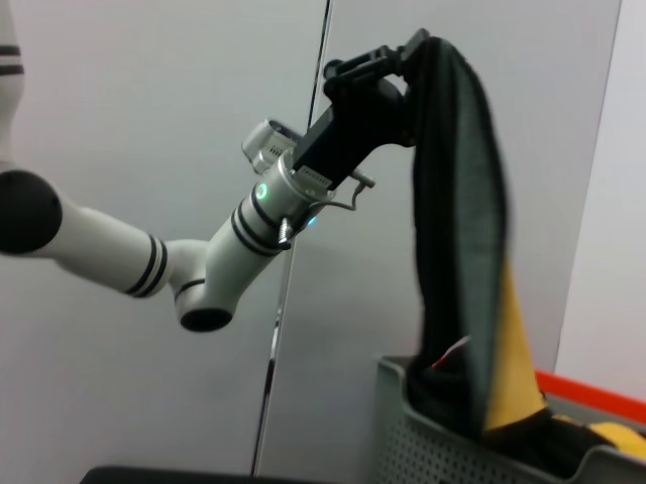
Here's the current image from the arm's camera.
<question>Is the separation between pixel x=351, y=415 and the camera under 50 inches? Answer yes or no.</question>
<answer>yes</answer>
<question>What's the distance to pixel x=380, y=398 from the camera position?</question>
<answer>It's 25.5 inches away.</answer>
<question>Please determine how far apart pixel x=351, y=415 and pixel x=19, y=274 are.</question>
<answer>It's about 17.3 inches.</answer>
<question>Range to pixel x=130, y=49?</question>
<answer>29.1 inches from the camera.</answer>
<question>Give the 3D distance separating pixel x=380, y=398 and pixel x=65, y=53.</question>
<answer>roughly 21.2 inches</answer>
<question>Estimate depth: pixel x=140, y=365.</question>
<answer>Pixel x=140, y=365 sits about 29.2 inches away.</answer>
